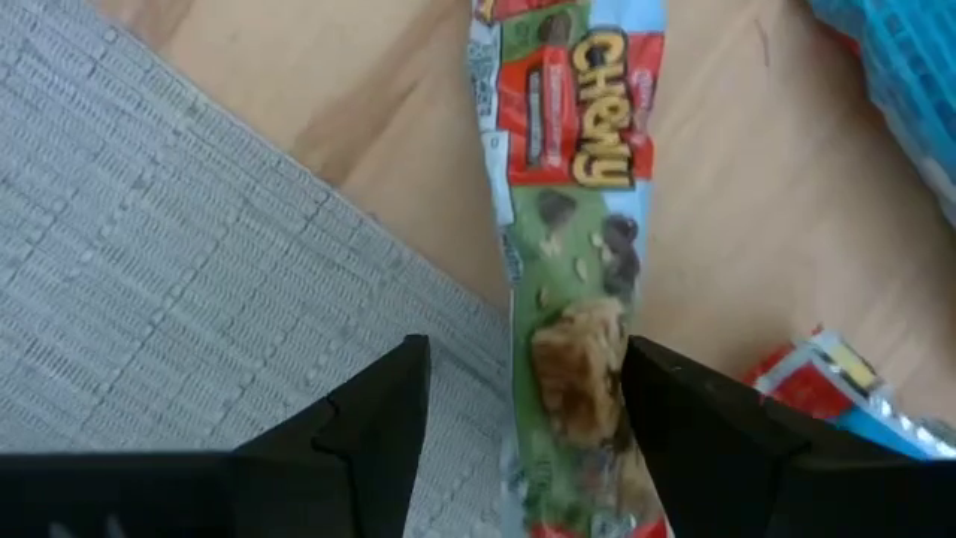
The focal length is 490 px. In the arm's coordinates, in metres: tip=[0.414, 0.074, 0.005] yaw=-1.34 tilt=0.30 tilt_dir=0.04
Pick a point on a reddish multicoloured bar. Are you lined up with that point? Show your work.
Reddish multicoloured bar: at (575, 256)
Where the gripper would land: (526, 354)
Error right in the picture ≈ 0.007 m
Error up in the picture ≈ 0.022 m
Picture right, in the arm's axes = (cos(yaw), sin(yaw)) = (cos(-1.34), sin(-1.34)) = (0.229, -0.973)
Picture up, in the arm's axes = (-sin(yaw), cos(yaw)) = (0.973, 0.229)
Move = error right × picture right + error up × picture up = 0.007 × (0.229, -0.973) + 0.022 × (0.973, 0.229) = (0.023, -0.002) m
New position = tip + move = (0.414, 0.074) + (0.023, -0.002) = (0.437, 0.072) m
Distance to move = √(0.023² + (-0.002)²) = 0.023 m
Lined up (within 0.02 m)? 0.023 ≥ 0.02, so no
